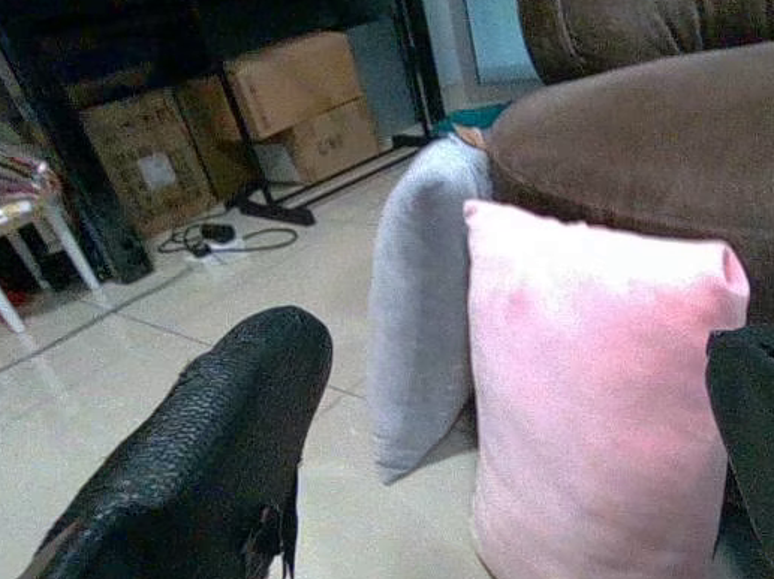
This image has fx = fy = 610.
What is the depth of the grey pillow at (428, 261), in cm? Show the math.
Physical size ≈ 41.5 cm
Endpoints: (409, 471), (439, 141)
Size in the image = √((439 − 409)² + (471 − 141)²) = 331 px
Distance from the camera = focal length × physical size ÷ size in the image = 610 × 41.5 ÷ 331 = 76.5 cm
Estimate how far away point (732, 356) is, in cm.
9.1
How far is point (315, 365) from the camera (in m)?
0.093
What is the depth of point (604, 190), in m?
0.513
